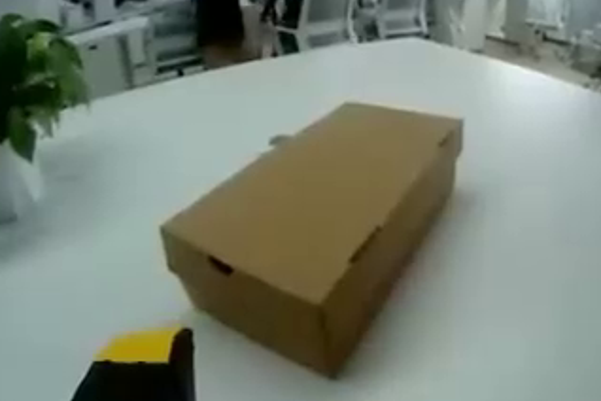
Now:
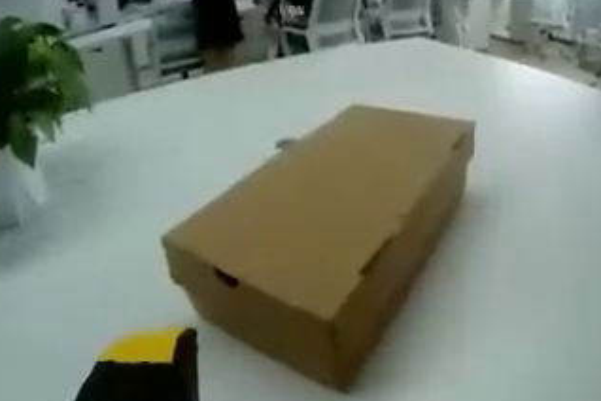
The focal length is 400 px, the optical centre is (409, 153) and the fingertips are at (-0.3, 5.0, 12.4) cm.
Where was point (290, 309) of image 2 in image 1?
[281, 294]
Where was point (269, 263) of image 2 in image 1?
[262, 254]
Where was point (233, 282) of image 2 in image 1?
[227, 270]
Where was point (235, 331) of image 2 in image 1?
[228, 320]
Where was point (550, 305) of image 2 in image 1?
[538, 300]
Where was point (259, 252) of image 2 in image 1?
[253, 243]
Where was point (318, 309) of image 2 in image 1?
[308, 294]
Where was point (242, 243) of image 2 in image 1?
[236, 234]
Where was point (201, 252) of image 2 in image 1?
[196, 241]
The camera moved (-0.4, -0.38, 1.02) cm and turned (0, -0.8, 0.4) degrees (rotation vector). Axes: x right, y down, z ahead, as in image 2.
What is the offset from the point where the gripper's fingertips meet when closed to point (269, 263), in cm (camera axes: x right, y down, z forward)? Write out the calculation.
Same point in image 1: (262, 254)
Lens distortion: too large to triangulate
Estimated depth: about 23.8 cm
Right of the camera: about -9.0 cm
Down from the camera: about 7.0 cm
From the fingertips = (right, down, depth) - fingertips = (-9.0, 7.0, 23.8) - (-0.3, 5.0, 12.4) = (-8.7, 2.0, 11.4) cm
Between the fingers? no
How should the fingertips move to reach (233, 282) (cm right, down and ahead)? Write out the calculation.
Same point in image 1: (227, 270)
Lens distortion: too large to triangulate
Estimated depth: about 23.5 cm
Right of the camera: about -11.6 cm
Down from the camera: about 8.5 cm
From the fingertips = (right, down, depth) - fingertips = (-11.6, 8.5, 23.5) - (-0.3, 5.0, 12.4) = (-11.3, 3.5, 11.1) cm
Between the fingers? no
